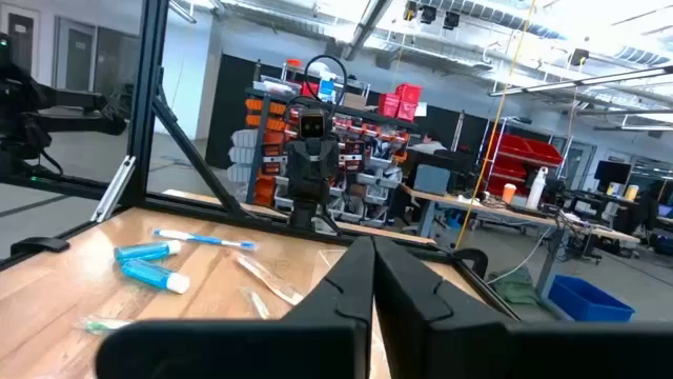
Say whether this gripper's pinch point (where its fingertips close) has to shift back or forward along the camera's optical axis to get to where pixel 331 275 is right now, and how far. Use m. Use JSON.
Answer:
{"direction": "back", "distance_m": 0.032}

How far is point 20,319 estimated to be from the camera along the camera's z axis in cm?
34.5

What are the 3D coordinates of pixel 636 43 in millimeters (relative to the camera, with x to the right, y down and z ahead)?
(3330, -1654, 3773)

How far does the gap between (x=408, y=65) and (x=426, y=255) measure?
4.400 meters

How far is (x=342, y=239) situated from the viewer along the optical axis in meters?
0.764

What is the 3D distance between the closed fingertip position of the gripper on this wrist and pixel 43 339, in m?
0.387

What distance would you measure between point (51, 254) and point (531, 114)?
5502mm

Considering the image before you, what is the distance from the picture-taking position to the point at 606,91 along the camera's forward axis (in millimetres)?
4567

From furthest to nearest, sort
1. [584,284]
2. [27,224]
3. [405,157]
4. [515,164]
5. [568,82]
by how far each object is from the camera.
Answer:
[568,82]
[515,164]
[584,284]
[405,157]
[27,224]

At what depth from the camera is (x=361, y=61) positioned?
4.693 metres

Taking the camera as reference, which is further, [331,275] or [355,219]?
[355,219]

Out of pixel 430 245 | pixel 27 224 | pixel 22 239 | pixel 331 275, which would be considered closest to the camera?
pixel 331 275

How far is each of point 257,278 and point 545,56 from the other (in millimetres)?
5005

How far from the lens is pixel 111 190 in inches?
25.42

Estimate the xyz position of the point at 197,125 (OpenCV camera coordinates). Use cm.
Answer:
(-193.4, -91.0, 467.1)

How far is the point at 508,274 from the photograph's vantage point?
2888 mm

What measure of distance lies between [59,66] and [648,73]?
6.921 m

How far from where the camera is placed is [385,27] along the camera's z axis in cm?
420.7

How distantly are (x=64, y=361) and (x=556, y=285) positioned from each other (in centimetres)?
339.5

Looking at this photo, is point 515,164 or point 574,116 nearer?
point 515,164

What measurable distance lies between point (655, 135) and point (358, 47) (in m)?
4.286

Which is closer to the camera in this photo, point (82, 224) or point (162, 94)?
point (82, 224)

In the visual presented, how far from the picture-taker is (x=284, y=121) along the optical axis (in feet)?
8.309

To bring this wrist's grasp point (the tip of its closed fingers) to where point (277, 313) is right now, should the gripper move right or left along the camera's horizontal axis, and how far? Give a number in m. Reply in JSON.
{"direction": "left", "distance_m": 0.092}

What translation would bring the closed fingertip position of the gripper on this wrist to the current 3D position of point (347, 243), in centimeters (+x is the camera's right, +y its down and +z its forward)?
(1.1, 9.6, 65.5)

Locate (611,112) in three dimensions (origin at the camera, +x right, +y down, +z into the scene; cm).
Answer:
(371.7, -108.7, 459.2)

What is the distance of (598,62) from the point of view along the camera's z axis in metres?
4.275
